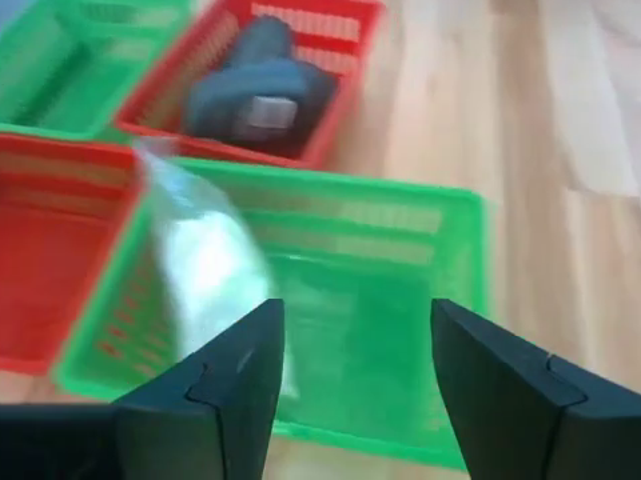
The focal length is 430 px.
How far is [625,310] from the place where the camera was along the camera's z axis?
218 mm

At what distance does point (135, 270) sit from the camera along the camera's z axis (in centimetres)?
18.7

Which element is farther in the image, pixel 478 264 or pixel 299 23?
pixel 299 23

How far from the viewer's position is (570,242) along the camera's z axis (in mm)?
242

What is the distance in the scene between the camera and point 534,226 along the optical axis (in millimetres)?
248

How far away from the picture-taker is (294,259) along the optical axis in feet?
0.786

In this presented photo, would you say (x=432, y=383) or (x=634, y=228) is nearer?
(x=432, y=383)

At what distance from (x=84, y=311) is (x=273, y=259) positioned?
0.100m

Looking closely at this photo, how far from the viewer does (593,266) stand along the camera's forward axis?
23.2 cm

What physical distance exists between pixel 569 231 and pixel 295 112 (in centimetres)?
17.0

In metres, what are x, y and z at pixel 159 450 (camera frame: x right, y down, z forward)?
(-0.015, 0.020, 0.040)

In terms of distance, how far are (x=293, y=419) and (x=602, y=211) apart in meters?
0.212

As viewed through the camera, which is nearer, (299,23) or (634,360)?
(634,360)

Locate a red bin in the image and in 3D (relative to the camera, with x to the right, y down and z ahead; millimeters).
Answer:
(354,27), at (23, -144, 291)

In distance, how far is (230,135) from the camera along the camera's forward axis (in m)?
0.226

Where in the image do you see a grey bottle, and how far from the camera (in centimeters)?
(258,92), 22.5 centimeters

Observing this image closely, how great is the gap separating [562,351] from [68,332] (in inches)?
8.62

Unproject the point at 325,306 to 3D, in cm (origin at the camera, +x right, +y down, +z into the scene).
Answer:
(0.2, 3.4, 22.4)

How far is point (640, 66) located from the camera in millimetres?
322
